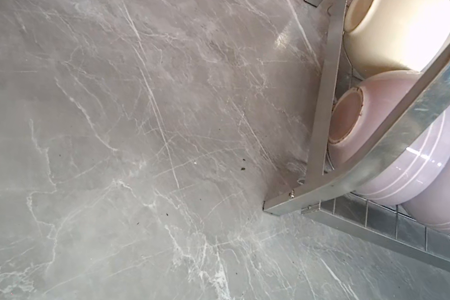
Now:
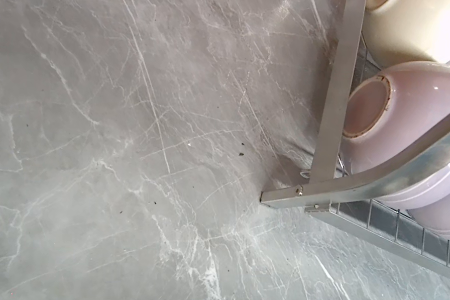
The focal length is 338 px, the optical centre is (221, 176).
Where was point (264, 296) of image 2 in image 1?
[272, 297]
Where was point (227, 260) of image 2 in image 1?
[234, 263]
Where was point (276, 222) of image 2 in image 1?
[280, 228]
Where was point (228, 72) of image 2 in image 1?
[228, 98]
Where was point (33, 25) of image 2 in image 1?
[64, 76]
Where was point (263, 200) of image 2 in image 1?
[265, 208]
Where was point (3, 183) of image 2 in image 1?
[42, 202]
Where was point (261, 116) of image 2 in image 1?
[260, 134]
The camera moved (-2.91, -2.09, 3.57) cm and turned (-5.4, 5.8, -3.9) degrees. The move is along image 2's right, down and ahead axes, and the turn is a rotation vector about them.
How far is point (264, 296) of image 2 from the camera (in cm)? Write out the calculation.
Match in image 1: (272, 297)
Lens distortion: small, but non-square pixels can throw off triangulation
Estimated depth ≈ 30.2 cm
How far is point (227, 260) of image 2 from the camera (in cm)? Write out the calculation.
Match in image 1: (234, 263)
Lens distortion: small, but non-square pixels can throw off triangulation
Estimated depth ≈ 29.2 cm
